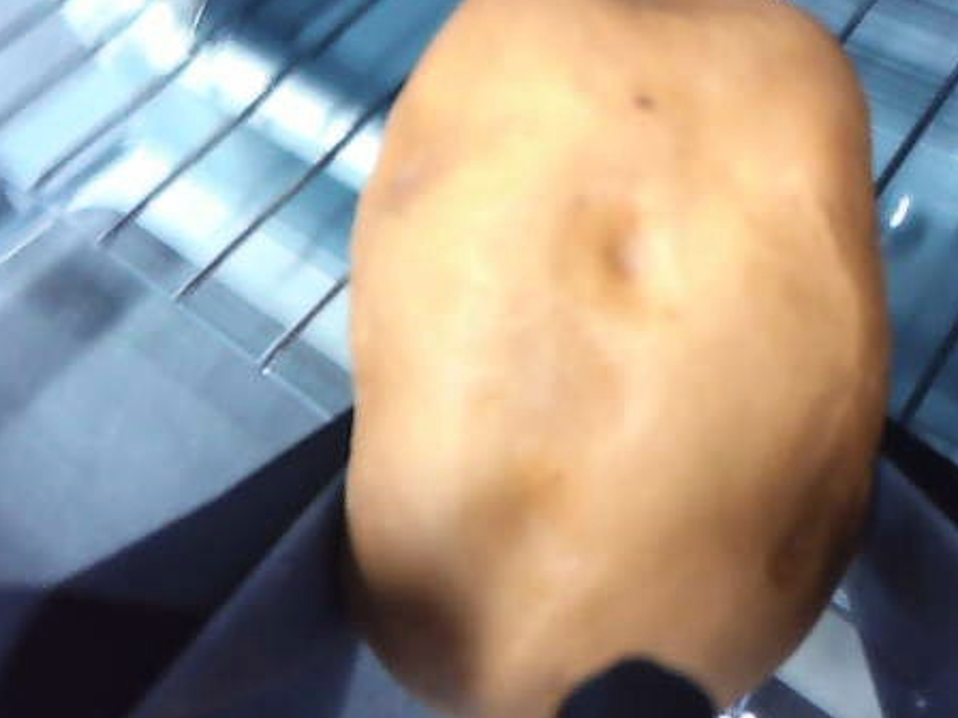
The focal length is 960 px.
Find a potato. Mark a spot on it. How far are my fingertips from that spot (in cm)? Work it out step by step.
Where the fingertips would meet: pixel (623, 412), depth: about 13.4 cm
Potato: pixel (619, 319), depth: about 8.9 cm
Ahead = object depth - fingertip depth = 8.9 - 13.4 = -4.5 cm
Right of the fingertips: about 0.0 cm
Down from the fingertips: about -1.7 cm
Distance = sqrt(ahead^2 + right^2 + down^2) = sqrt((-4.5)^2 + 0.0^2 + (-1.7)^2) = 4.8 cm
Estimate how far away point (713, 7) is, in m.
0.102
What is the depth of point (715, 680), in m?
0.095
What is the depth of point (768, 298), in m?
0.090
